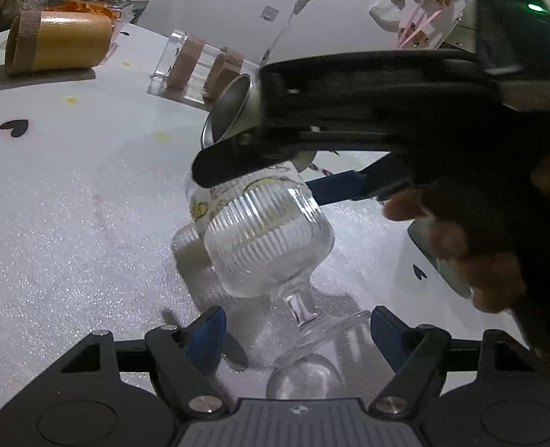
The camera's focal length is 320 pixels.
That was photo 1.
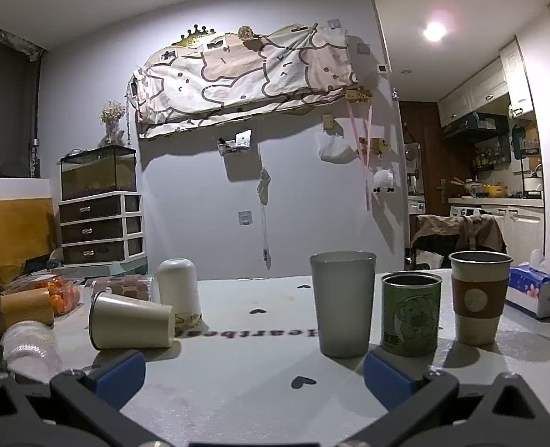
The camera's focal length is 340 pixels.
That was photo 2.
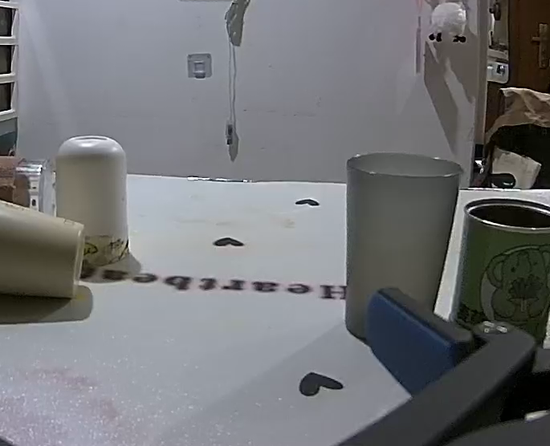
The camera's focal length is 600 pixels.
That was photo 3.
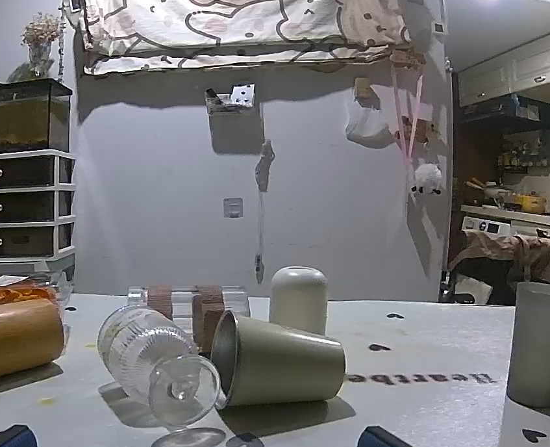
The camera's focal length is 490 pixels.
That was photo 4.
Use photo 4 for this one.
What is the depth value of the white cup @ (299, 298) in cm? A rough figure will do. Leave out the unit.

48

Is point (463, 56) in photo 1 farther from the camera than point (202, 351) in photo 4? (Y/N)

N

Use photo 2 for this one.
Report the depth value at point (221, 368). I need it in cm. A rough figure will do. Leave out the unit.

34

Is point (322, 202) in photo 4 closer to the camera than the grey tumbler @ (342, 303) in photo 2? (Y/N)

N

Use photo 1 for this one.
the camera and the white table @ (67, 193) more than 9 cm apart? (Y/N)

Y

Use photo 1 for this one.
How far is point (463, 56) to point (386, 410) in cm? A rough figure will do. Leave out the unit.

10

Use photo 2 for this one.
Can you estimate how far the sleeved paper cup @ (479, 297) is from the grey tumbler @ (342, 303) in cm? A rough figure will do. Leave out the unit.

16

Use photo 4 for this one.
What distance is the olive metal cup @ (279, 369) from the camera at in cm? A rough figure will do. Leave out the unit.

37

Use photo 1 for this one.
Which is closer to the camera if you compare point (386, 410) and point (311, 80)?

point (386, 410)

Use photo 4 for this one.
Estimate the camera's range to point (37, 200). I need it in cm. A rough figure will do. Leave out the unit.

111

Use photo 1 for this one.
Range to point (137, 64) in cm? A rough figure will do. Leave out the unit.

38

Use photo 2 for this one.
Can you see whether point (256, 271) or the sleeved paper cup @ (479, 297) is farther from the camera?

point (256, 271)

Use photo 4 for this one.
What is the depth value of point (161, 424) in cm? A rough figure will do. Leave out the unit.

34

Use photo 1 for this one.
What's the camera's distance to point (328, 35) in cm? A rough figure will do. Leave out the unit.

108

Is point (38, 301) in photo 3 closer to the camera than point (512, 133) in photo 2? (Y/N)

Y

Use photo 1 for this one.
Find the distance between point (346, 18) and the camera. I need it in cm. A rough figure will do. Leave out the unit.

103

